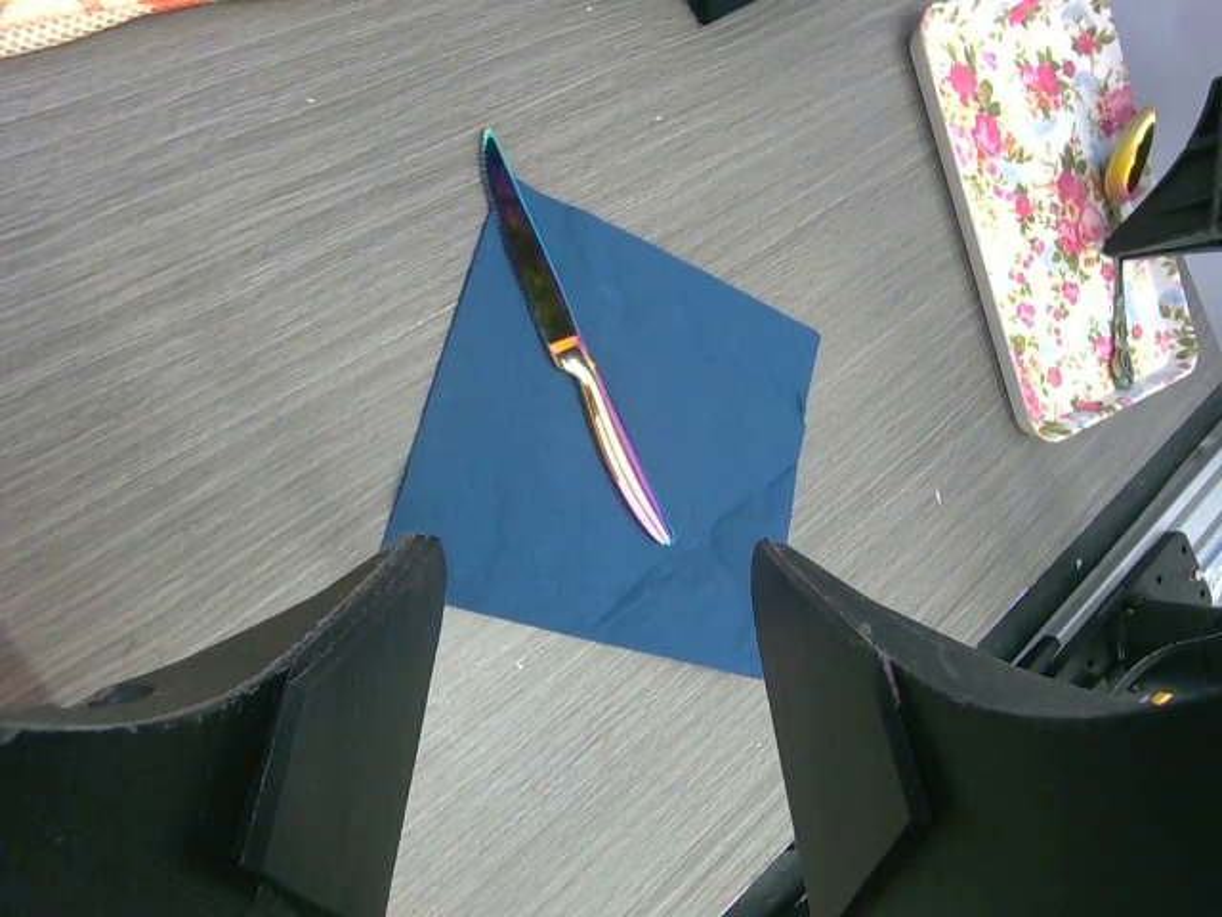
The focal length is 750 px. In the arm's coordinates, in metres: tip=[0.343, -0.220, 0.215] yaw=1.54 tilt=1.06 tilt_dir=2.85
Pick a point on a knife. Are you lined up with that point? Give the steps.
Knife: at (527, 256)
Going straight down, the gripper lands at: (414, 555)
Gap right in the picture ≈ 0.047 m
Gap up in the picture ≈ 0.141 m
Picture right, in the arm's axes = (cos(yaw), sin(yaw)) = (cos(1.54), sin(1.54)) = (0.031, 1.000)
Picture up, in the arm's axes = (-sin(yaw), cos(yaw)) = (-1.000, 0.031)
Move = gap right × picture right + gap up × picture up = 0.047 × (0.031, 1.000) + 0.141 × (-1.000, 0.031) = (-0.140, 0.051) m
Goal = tip + move = (0.343, -0.220) + (-0.140, 0.051) = (0.203, -0.169) m
Length of the move = √((-0.140)² + 0.051²) = 0.149 m
Lined up (within 0.02 m)? 0.149 ≥ 0.02, so no
